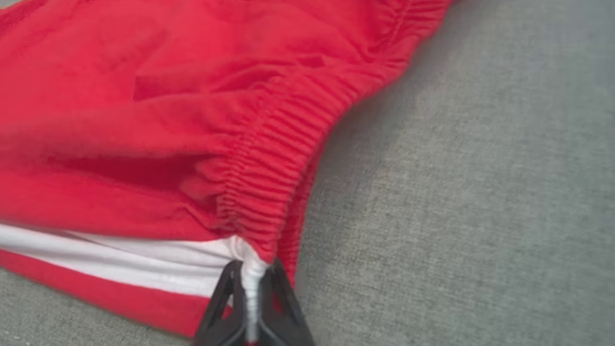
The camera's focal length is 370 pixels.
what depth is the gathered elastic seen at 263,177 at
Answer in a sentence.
From the lens, the gathered elastic seen at 263,177 is about 10 cm away.
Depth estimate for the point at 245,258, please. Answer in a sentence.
The depth at the point at 245,258 is 10 cm.
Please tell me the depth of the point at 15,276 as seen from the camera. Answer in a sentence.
The point at 15,276 appears at a camera distance of 12 cm.
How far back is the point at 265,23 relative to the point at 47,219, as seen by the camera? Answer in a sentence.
Relative to the camera, the point at 265,23 is deeper than the point at 47,219 by 3 cm.
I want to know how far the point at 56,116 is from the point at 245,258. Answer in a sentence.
In the real scene, the point at 56,116 and the point at 245,258 are separated by 10 cm, point to point.
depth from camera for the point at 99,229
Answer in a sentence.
The point at 99,229 sits 11 cm from the camera.
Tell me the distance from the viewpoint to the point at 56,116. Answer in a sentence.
From the viewpoint of this photo, the point at 56,116 is 13 cm away.
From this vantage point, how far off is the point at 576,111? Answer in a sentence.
The point at 576,111 is at a depth of 13 cm.
